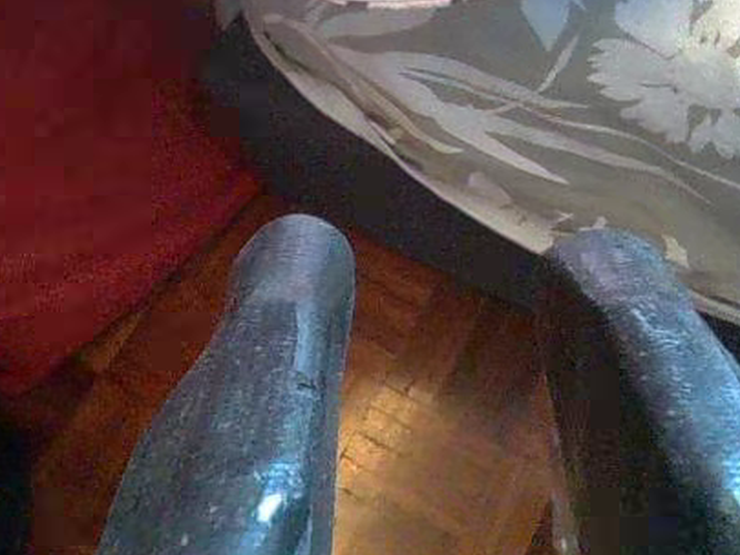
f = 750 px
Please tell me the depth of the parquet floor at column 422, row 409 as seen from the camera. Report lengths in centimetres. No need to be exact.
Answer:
68 centimetres.
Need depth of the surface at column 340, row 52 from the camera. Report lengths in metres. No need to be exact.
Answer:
0.44 metres.
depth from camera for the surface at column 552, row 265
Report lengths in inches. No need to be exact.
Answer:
4 inches.
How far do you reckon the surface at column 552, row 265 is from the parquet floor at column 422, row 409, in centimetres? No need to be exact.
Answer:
60 centimetres.
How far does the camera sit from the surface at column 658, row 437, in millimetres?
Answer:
62 millimetres.
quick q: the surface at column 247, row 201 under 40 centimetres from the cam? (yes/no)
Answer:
No.
